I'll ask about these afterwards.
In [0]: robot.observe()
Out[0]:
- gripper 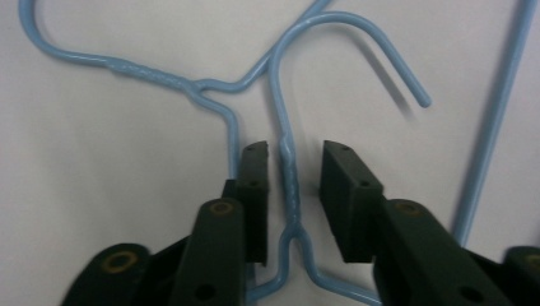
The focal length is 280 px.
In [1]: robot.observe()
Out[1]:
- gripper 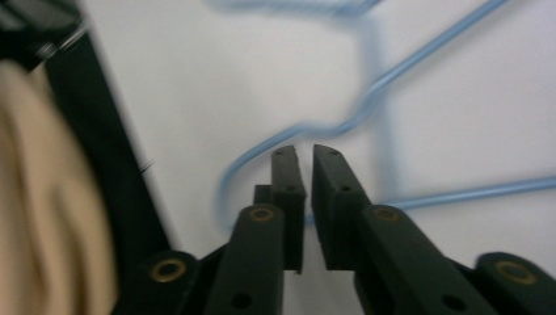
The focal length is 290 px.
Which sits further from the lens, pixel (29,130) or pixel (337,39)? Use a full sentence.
Ranking pixel (337,39) and pixel (29,130) by depth, the farther comes out as pixel (29,130).
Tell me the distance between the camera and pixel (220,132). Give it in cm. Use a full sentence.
Looking through the camera, pixel (220,132) is about 15.0 cm away.
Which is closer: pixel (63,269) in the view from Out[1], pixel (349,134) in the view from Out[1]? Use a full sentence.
Between pixel (63,269) in the view from Out[1] and pixel (349,134) in the view from Out[1], the one that comes first in depth is pixel (349,134) in the view from Out[1].
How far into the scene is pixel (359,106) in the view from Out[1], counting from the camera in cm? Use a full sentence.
The camera depth at pixel (359,106) in the view from Out[1] is 13.3 cm.
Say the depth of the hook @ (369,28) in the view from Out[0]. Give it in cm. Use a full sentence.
The distance from the camera to the hook @ (369,28) in the view from Out[0] is 11.5 cm.
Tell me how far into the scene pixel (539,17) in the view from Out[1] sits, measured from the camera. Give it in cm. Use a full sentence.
From the look of it, pixel (539,17) in the view from Out[1] is 11.9 cm from the camera.
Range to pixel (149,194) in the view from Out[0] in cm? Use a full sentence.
Pixel (149,194) in the view from Out[0] appears at a camera distance of 11.2 cm.
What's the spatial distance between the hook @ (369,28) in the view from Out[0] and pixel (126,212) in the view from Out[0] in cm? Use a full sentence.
A straight line from the hook @ (369,28) in the view from Out[0] to pixel (126,212) in the view from Out[0] would be 12.5 cm long.
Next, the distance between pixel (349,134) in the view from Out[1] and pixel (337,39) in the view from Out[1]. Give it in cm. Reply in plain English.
Straight-line distance, pixel (349,134) in the view from Out[1] to pixel (337,39) in the view from Out[1]: 4.8 cm.
